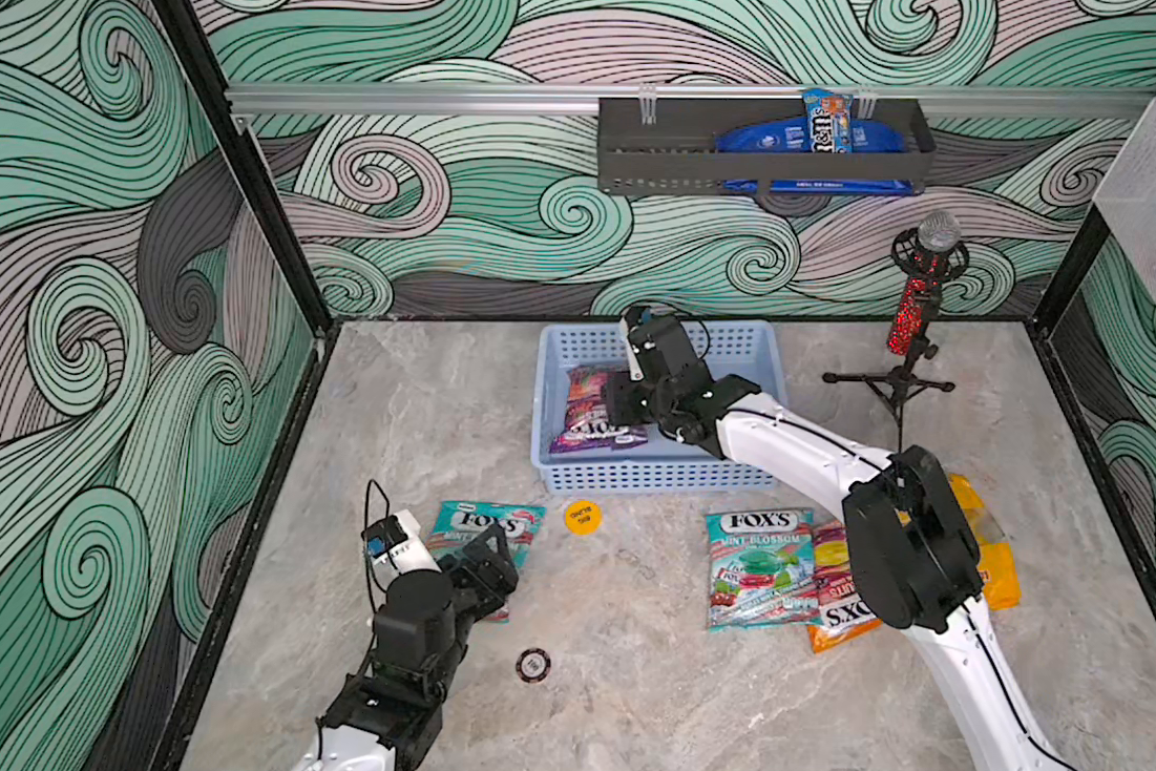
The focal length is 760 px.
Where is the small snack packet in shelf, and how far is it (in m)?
(829, 112), 0.928 m
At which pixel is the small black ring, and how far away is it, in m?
(532, 665), 0.875 m
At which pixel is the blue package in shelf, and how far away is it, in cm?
(779, 134), 94.4 cm
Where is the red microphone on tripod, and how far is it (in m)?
(926, 256), 0.977 m
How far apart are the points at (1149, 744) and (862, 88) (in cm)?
82.0
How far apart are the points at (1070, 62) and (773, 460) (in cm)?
66.8
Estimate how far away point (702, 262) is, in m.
1.197
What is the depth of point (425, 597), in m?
0.662
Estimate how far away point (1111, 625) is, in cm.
90.9
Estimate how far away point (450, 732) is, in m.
0.832
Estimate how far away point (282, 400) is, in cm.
117.3
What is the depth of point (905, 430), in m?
1.079
